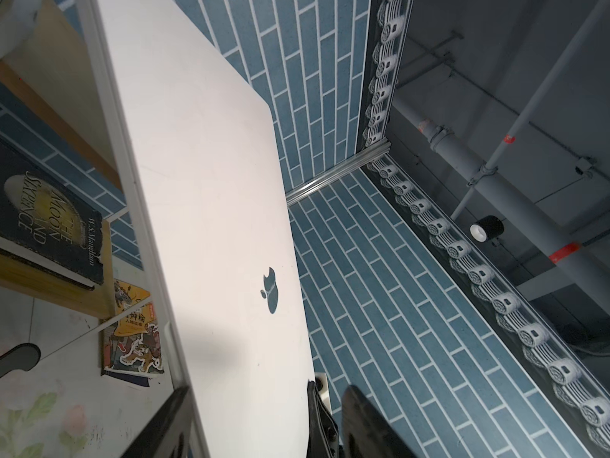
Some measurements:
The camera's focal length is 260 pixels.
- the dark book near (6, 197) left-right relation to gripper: Left.
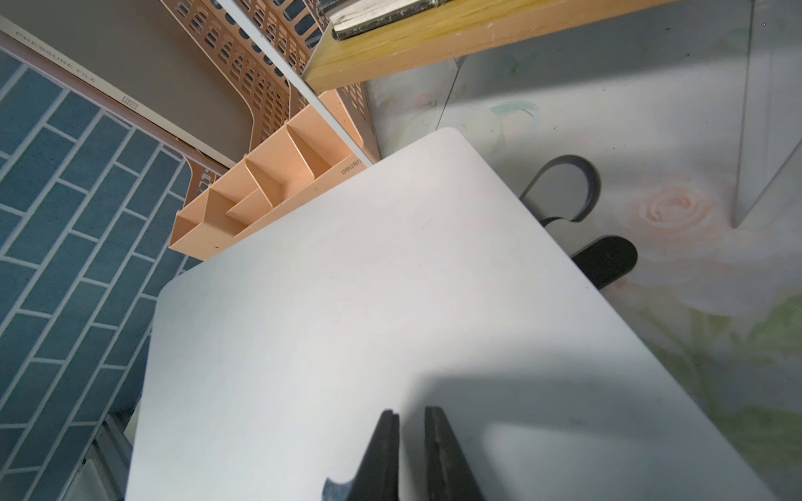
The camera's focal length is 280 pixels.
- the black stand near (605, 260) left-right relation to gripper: Right.
